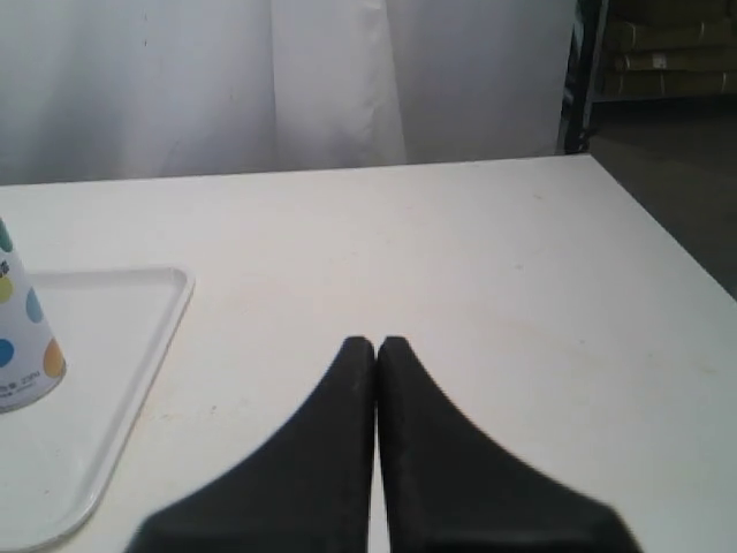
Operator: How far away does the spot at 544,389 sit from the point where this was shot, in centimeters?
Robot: 37.6 cm
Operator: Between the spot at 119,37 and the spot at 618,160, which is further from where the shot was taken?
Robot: the spot at 618,160
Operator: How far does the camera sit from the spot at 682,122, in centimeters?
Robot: 304.2 cm
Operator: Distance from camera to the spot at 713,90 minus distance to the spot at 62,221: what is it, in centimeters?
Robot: 241.7 cm
